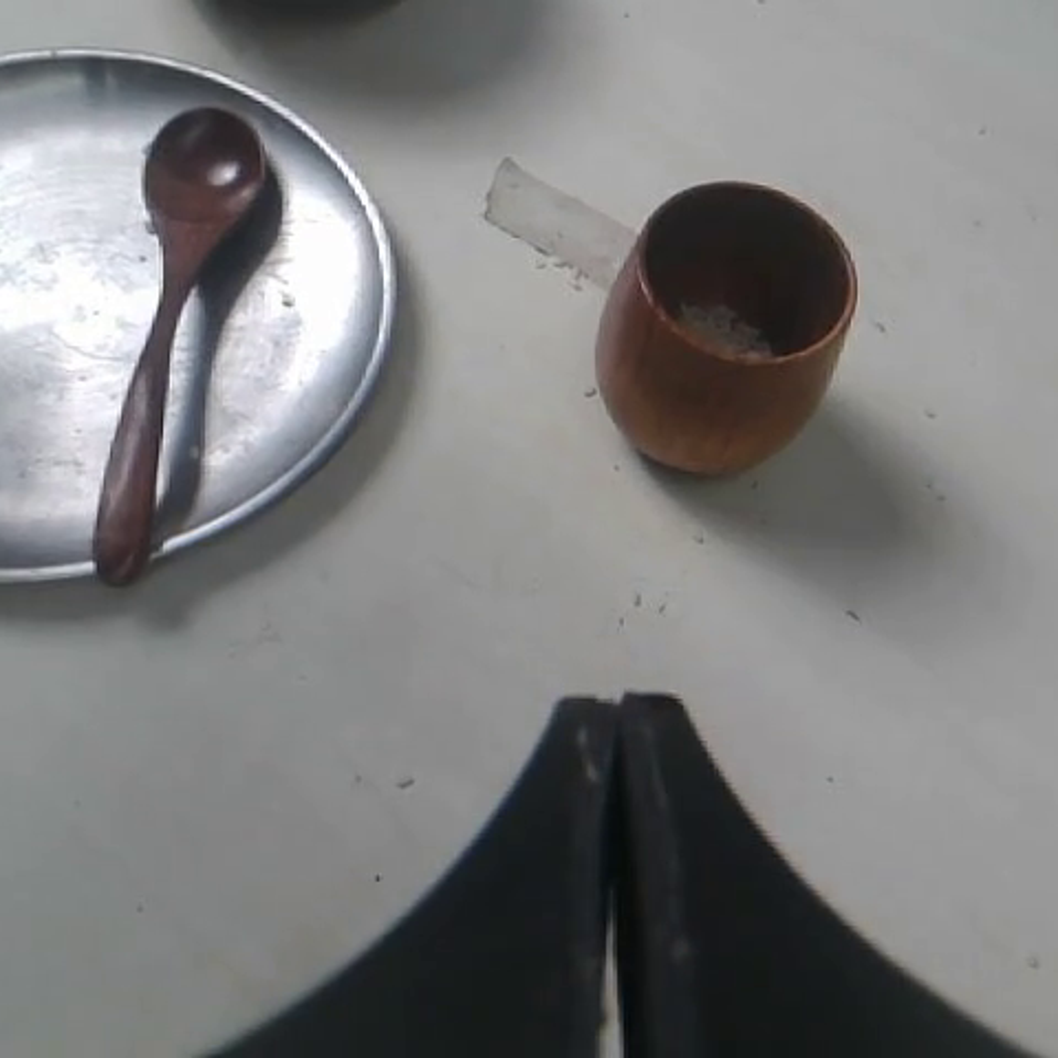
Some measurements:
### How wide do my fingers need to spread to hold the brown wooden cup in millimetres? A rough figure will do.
69 mm.

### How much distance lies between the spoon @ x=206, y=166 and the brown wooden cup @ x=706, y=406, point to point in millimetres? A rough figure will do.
201 mm.

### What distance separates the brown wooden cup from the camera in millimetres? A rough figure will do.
313 mm.

